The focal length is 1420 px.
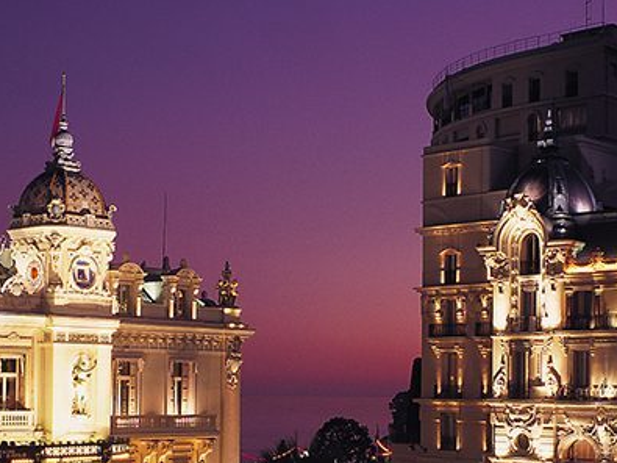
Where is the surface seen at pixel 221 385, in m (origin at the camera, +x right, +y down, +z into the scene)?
(-4.49, 7.90, 72.44)

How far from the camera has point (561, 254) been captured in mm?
77119

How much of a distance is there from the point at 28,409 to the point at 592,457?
1201 inches

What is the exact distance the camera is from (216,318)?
72.8 meters

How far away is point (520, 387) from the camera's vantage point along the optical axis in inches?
3071

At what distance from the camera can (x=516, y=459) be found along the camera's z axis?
77059 mm

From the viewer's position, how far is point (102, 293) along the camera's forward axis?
6548cm

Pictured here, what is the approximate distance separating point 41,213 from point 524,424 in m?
29.5

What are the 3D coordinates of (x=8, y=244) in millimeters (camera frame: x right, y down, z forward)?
(-14013, 621, 65976)

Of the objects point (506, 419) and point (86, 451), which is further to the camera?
point (506, 419)

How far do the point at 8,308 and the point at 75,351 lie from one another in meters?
3.76

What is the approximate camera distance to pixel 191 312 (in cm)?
7139

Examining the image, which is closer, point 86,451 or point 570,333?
point 86,451

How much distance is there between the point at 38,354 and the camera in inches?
2504

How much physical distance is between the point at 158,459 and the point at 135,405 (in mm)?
2852

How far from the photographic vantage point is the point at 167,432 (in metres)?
68.8

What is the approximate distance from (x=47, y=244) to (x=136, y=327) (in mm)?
6658

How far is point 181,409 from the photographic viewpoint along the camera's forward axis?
70727 millimetres

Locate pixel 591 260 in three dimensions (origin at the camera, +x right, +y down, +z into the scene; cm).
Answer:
(1513, 156, 7633)

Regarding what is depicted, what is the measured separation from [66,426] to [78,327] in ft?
14.7
